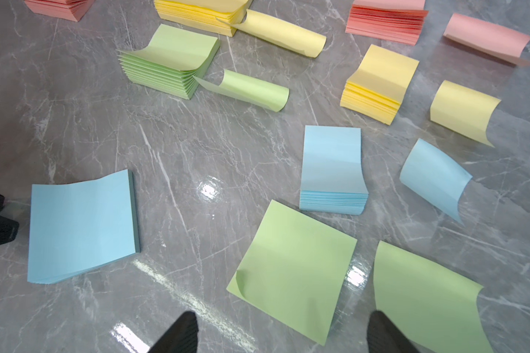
Query: Tell me the up/down offset of the curled green page seen at (242, 87) relative to the end effector's line of sight in the wrist image.
Result: 6 cm up
Query: Tell me the up/down offset of the pink page seen at (486, 36) relative to the end effector's line of sight in the wrist image.
Result: 10 cm up
Query: how far do the fingers have to go forward to get to the pink page seen at (486, 36)
Result: 23 cm
Query: In which direction and by how much should the end effector translate sideways to align with the pink page seen at (486, 36)?
Result: 21 cm to the right
Query: The curled green page seen at (242, 87), relative to the gripper: left side or right side?
Result: left
